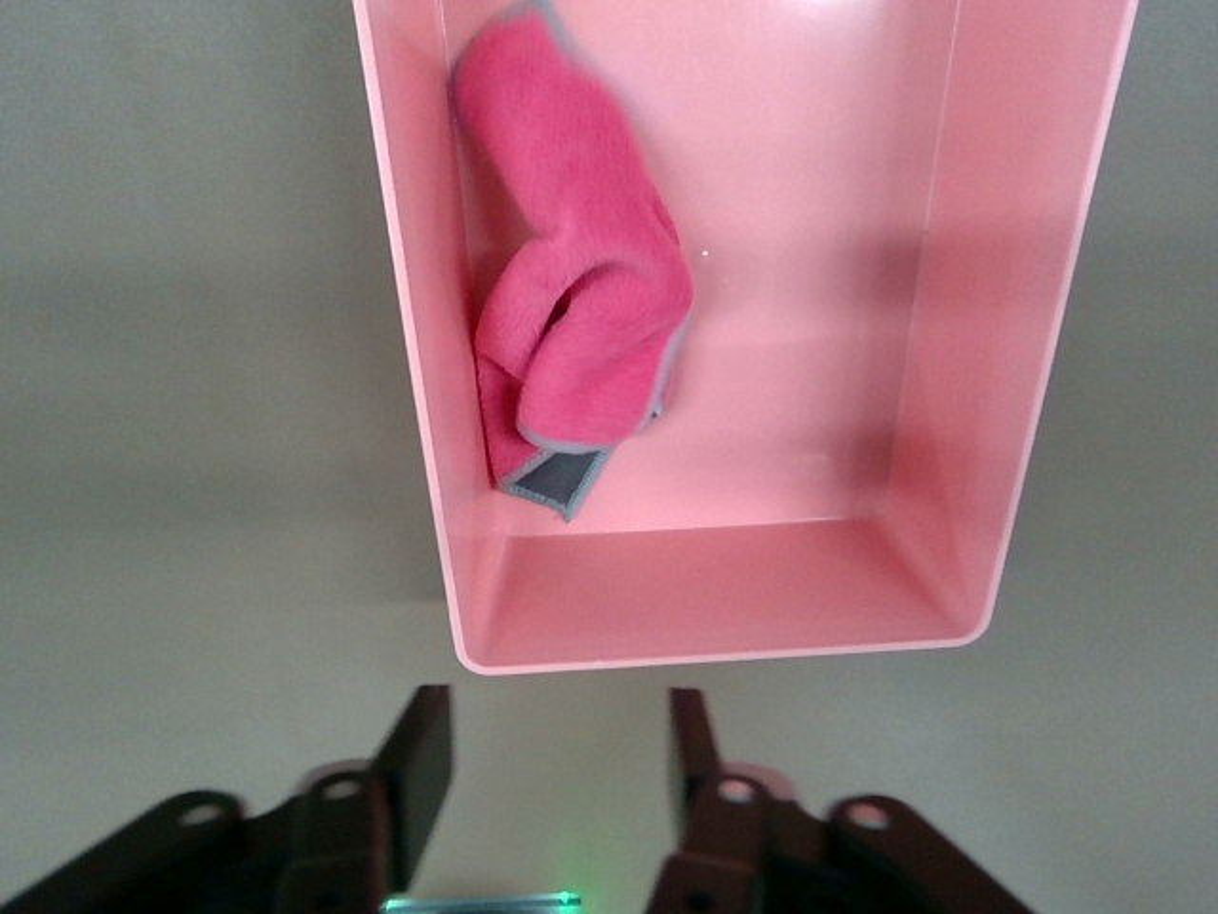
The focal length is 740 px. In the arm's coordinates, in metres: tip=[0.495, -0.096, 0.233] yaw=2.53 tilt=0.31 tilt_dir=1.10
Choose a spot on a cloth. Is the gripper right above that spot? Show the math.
Cloth: pixel (573, 324)
Spot straight below the gripper: (566, 409)
Gap right in the image ~ 0.005 m
Gap up in the image ~ 0.041 m
Image right, in the arm's axes = (cos(yaw), sin(yaw)) = (cos(2.53), sin(2.53)) = (-0.819, 0.574)
Image up, in the arm's axes = (-sin(yaw), cos(yaw)) = (-0.574, -0.819)
Move = gap right * image right + gap up * image up = 0.005 * (-0.819, 0.574) + 0.041 * (-0.574, -0.819) = (-0.028, -0.031) m
Target = tip + move = (0.495, -0.096) + (-0.028, -0.031) = (0.467, -0.127) m
Length of the move = sqrt((-0.028)**2 + (-0.031)**2) = 0.042 m
Lined up (within 0.02 m)? 0.042 >= 0.02, so no
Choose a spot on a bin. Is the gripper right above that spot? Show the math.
Bin: pixel (1028, 381)
Spot straight below the gripper: (566, 409)
Gap right in the image ~ 0.187 m
Gap up in the image ~ 0.028 m
Image right, in the arm's axes = (cos(yaw), sin(yaw)) = (cos(2.53), sin(2.53)) = (-0.819, 0.574)
Image up, in the arm's axes = (-sin(yaw), cos(yaw)) = (-0.574, -0.819)
Move = gap right * image right + gap up * image up = 0.187 * (-0.819, 0.574) + 0.028 * (-0.574, -0.819) = (-0.169, 0.084) m
Target = tip + move = (0.495, -0.096) + (-0.169, 0.084) = (0.326, -0.012) m
Length of the move = sqrt((-0.169)**2 + 0.084**2) = 0.189 m
Lined up (within 0.02 m)? 0.189 >= 0.02, so no
